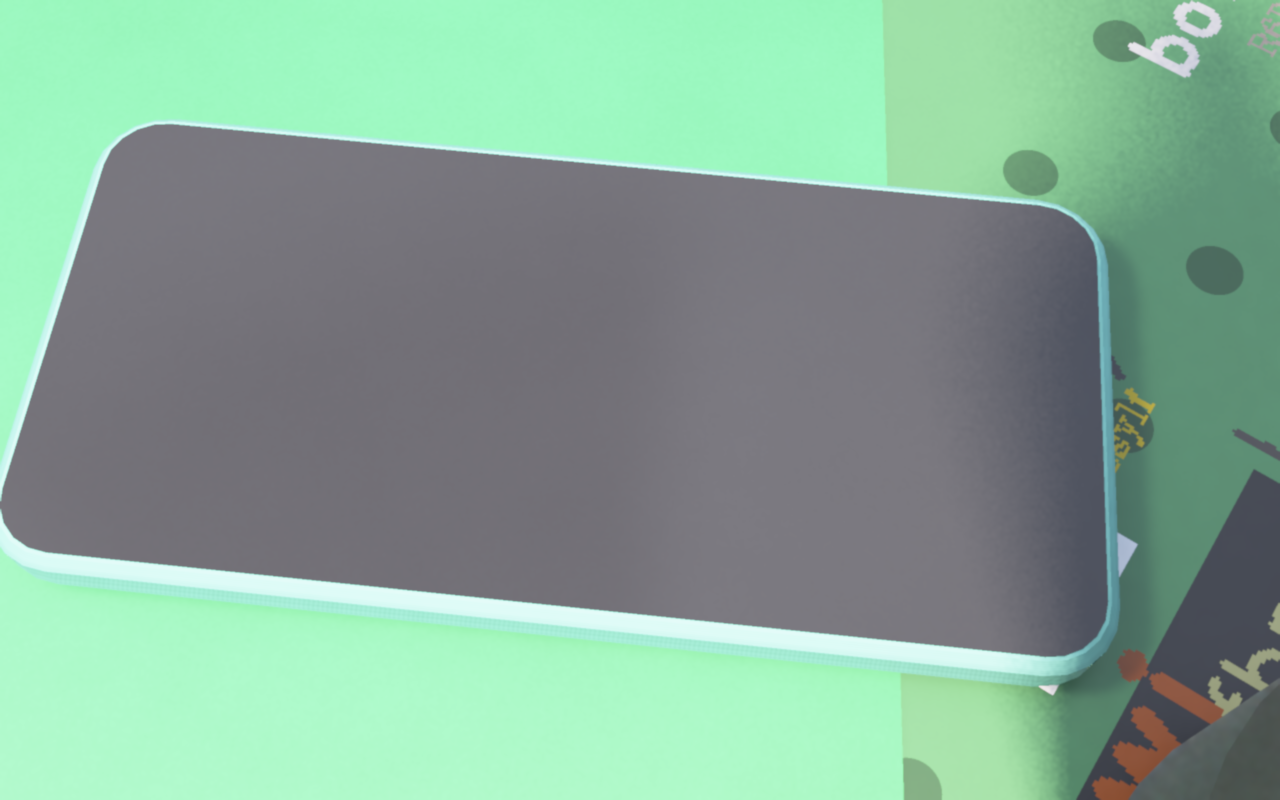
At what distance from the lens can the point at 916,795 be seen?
189 mm

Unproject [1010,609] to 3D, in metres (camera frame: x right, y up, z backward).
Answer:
(0.047, -0.027, -0.191)

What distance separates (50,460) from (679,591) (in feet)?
0.28

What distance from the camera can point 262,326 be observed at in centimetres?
20.7

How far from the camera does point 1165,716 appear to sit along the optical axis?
0.19 metres

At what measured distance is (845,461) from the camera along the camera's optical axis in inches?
7.84

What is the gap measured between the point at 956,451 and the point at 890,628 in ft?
0.09

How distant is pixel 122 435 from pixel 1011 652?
119 mm

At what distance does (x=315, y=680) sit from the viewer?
194mm

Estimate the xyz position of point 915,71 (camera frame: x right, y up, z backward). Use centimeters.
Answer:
(4.4, 5.2, -23.8)

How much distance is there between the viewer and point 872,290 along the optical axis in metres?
0.21

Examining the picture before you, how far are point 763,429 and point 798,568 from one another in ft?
0.07

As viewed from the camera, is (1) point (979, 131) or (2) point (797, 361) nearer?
(2) point (797, 361)

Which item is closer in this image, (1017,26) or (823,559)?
(823,559)

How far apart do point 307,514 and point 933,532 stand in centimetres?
8.1

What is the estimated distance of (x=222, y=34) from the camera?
0.24m

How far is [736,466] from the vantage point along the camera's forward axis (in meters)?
0.20

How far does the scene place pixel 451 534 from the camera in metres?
0.19

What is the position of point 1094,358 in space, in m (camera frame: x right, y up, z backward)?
(0.063, 0.006, -0.206)

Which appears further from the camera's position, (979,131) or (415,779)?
(979,131)

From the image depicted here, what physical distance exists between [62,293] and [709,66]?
4.06 inches
